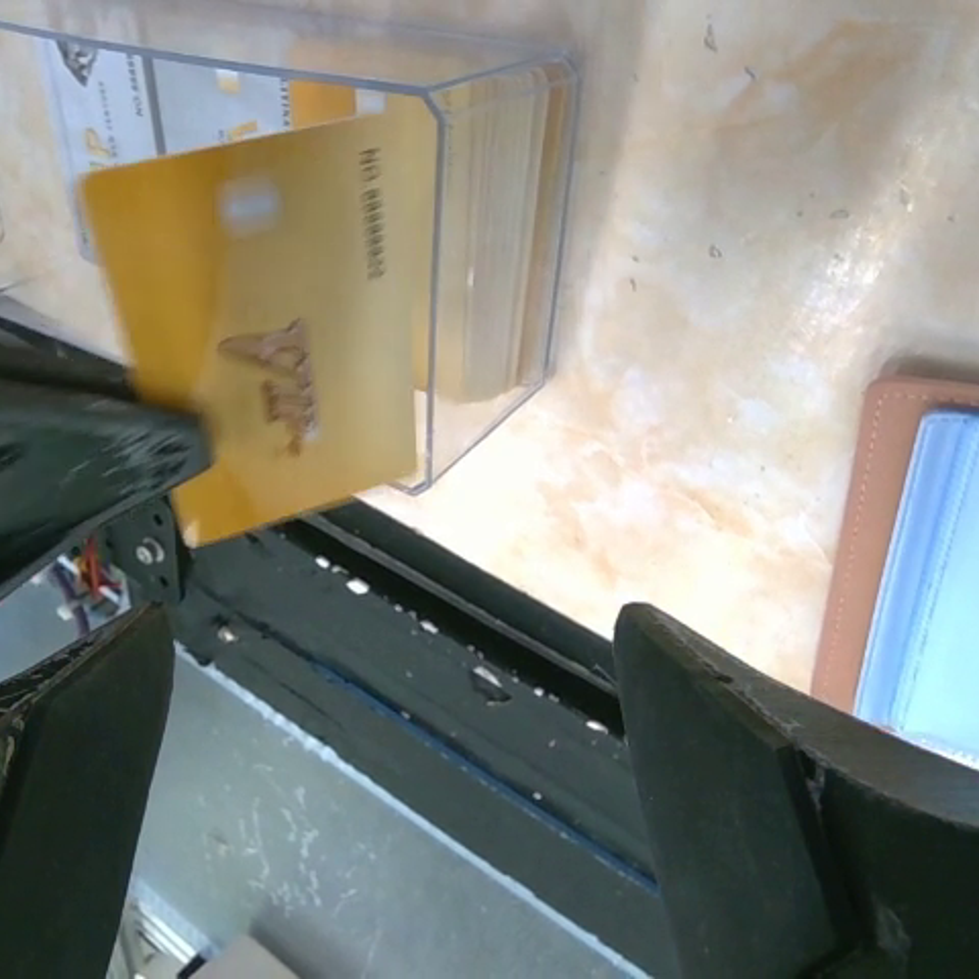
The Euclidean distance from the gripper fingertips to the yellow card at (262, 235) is 7.0 cm.
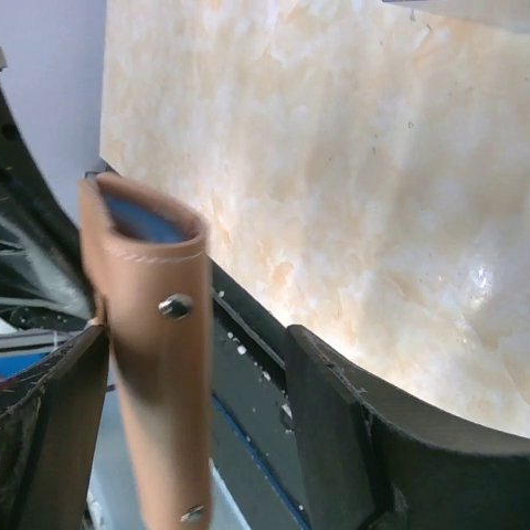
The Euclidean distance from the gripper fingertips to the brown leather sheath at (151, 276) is 3.9 cm.
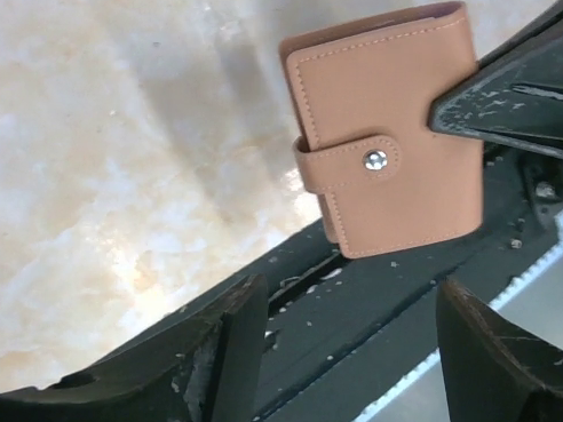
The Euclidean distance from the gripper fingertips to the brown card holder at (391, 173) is 8.7 cm.
